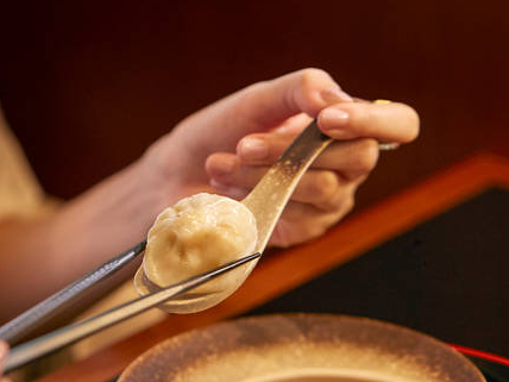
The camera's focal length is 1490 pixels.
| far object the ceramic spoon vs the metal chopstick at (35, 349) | ceramic spoon |
